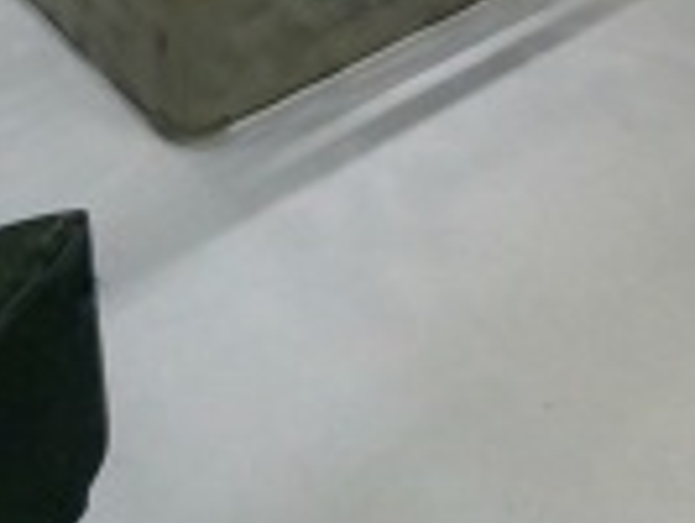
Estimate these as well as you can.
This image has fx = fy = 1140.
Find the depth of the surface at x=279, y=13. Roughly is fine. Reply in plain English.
The depth is 254 mm.

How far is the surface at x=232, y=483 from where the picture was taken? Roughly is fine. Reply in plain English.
Around 216 mm.

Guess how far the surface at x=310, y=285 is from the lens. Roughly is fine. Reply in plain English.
About 247 mm from the camera.

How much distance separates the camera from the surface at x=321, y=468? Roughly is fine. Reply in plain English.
220 mm from the camera.

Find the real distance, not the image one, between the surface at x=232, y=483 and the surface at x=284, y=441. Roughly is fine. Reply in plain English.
About 13 mm.

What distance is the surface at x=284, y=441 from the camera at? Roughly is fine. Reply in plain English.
I'd say 223 mm.

